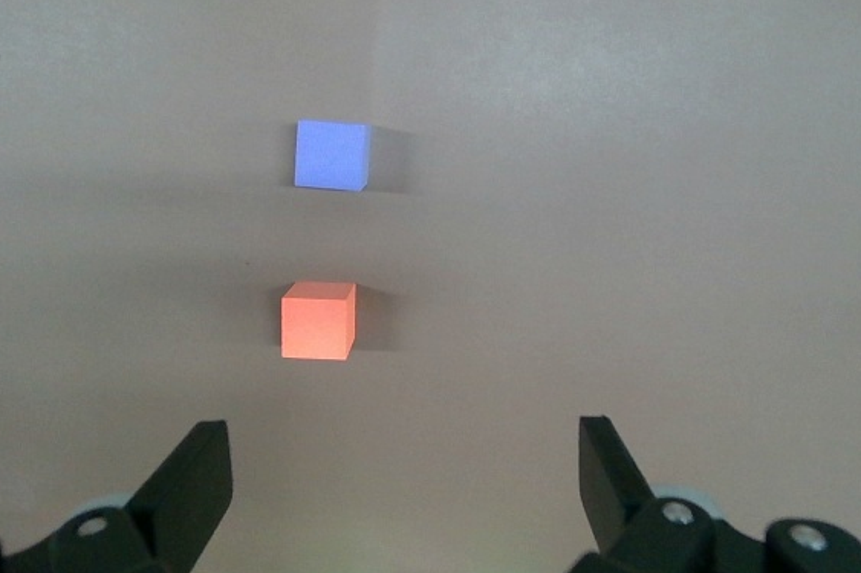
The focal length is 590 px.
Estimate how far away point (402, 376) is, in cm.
62.9
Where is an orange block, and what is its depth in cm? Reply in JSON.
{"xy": [318, 320], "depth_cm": 56.0}
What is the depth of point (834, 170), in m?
0.59
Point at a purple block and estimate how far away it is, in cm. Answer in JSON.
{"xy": [332, 155], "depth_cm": 52.8}
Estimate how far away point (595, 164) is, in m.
0.59
